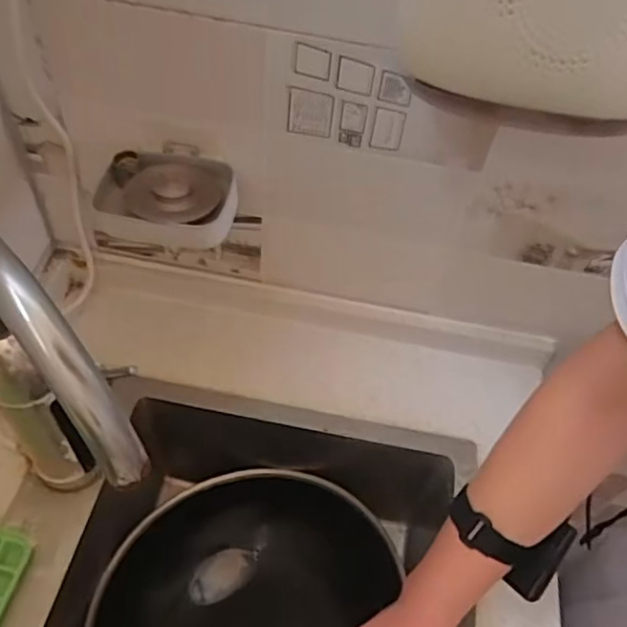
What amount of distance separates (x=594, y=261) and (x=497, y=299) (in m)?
0.12

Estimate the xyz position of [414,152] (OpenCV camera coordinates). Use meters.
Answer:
(0.090, -0.144, 0.539)

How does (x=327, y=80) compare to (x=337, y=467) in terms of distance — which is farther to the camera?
(x=337, y=467)

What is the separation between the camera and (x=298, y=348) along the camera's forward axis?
731 mm

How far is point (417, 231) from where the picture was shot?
63.2 cm

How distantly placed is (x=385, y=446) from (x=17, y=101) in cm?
50.1

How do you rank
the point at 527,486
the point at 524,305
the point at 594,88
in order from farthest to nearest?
the point at 524,305, the point at 527,486, the point at 594,88

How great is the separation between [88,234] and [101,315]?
10.1 centimetres

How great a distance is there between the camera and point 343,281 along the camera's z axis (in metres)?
0.69

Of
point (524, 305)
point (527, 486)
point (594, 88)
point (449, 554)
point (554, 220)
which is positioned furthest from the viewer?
point (524, 305)

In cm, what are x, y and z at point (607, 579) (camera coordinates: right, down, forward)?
(27.6, 25.0, 56.5)

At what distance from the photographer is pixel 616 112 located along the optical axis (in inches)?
15.08

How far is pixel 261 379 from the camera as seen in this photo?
0.75m

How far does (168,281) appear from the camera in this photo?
72.1cm

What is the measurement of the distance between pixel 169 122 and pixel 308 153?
0.13 m

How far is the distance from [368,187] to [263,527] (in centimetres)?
42.2

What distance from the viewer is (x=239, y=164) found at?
0.57 m

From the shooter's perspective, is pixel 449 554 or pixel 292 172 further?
pixel 292 172

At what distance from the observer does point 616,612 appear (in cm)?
54.6

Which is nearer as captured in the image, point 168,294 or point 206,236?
point 206,236

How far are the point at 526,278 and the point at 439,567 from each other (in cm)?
33.6

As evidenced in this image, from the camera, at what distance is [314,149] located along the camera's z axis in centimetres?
55.0

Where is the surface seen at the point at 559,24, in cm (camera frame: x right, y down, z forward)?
(13.9, -16.3, 33.9)
